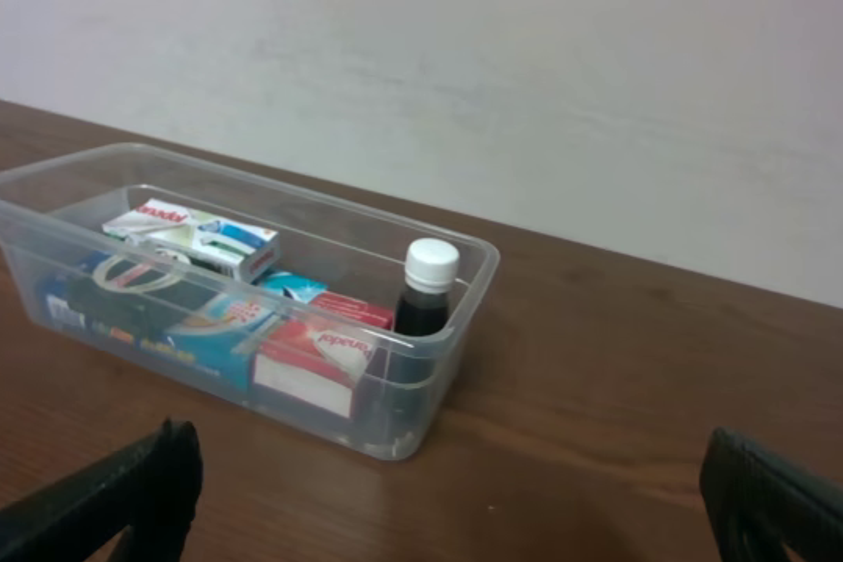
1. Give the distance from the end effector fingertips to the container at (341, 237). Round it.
30 cm
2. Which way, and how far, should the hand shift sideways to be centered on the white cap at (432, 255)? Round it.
left: 1 cm
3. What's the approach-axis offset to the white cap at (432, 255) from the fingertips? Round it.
19 cm
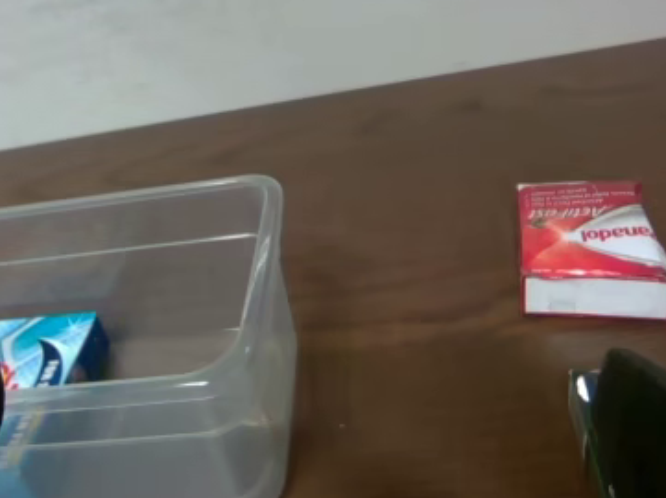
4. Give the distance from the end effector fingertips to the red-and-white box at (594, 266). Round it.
25 cm
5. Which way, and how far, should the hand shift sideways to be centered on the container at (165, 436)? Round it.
left: 5 cm
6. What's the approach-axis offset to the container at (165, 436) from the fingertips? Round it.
8 cm
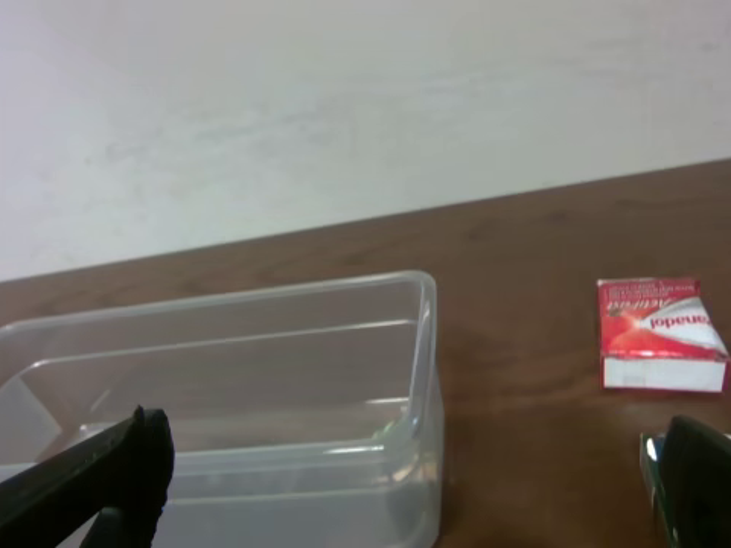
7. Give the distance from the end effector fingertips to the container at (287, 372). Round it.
26 cm
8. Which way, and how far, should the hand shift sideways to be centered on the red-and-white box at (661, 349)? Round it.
right: 15 cm
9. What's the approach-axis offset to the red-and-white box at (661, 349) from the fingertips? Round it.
18 cm
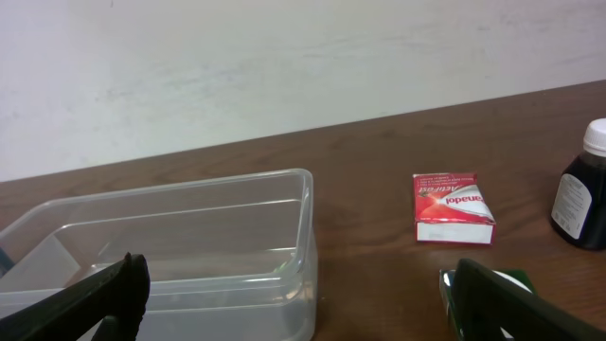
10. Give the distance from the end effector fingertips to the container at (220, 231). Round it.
26 cm
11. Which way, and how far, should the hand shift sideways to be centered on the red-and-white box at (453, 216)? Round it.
right: 15 cm
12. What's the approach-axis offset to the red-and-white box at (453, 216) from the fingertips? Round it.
18 cm
